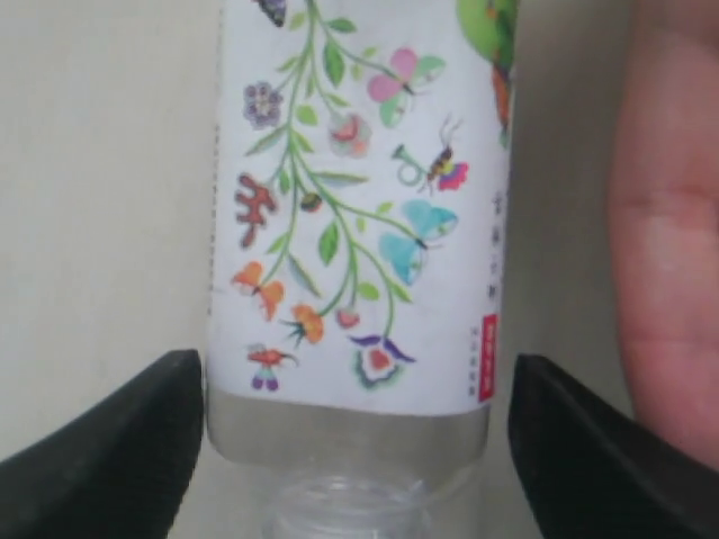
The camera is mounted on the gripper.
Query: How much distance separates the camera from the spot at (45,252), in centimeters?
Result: 19.0cm.
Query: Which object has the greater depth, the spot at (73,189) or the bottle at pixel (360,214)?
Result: The spot at (73,189).
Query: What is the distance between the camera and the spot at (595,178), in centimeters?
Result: 15.4cm.
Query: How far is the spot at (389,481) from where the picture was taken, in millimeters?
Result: 113mm.
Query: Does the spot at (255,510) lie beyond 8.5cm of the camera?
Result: Yes.
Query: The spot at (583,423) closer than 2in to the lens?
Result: No.
